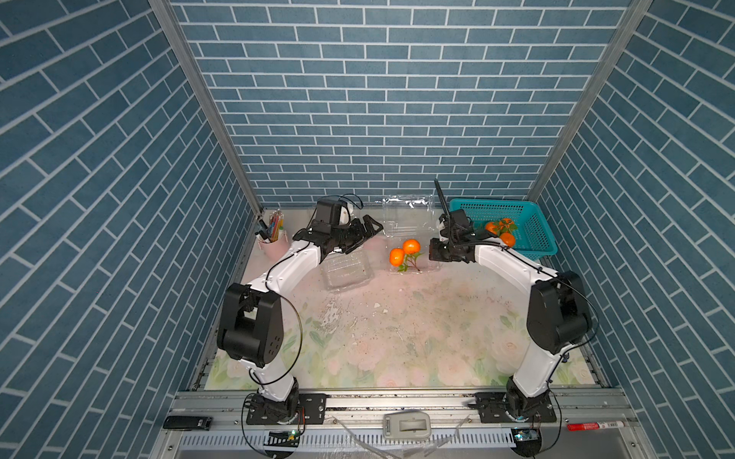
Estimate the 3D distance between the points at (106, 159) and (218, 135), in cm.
44.0
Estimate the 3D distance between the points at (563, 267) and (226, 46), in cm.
130.3
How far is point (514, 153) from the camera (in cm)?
106.2
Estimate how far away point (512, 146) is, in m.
1.043
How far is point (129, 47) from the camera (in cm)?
62.8
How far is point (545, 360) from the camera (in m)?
0.548
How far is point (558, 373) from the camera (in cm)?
81.5
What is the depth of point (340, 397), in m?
0.780
